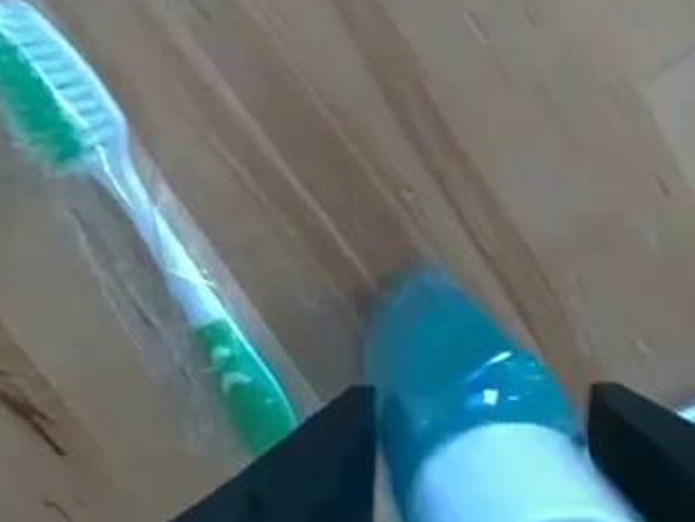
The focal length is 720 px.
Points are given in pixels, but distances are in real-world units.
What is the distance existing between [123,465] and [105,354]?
24 mm

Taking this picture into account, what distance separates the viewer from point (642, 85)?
5.35 inches

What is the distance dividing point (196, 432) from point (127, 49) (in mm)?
76

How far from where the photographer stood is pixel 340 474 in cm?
7.7

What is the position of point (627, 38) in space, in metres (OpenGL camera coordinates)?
(0.054, 0.043, -0.135)

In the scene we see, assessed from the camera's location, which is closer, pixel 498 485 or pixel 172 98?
pixel 498 485

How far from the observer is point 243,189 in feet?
0.471

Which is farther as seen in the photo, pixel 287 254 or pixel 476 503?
pixel 287 254

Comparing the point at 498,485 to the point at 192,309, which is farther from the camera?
the point at 192,309

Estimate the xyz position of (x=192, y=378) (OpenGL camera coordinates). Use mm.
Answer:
(-31, -24, -149)

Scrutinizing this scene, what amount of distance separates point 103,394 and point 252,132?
0.061 meters

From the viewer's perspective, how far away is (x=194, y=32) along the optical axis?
140mm

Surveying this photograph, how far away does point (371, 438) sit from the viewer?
3.71 inches

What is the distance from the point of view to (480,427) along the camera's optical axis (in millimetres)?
80

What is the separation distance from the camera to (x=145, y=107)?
0.467 feet

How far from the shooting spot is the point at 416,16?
5.40 inches

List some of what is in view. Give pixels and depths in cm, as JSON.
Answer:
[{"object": "white cap", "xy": [467, 445], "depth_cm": 7.8}]

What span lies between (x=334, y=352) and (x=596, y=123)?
0.069 m
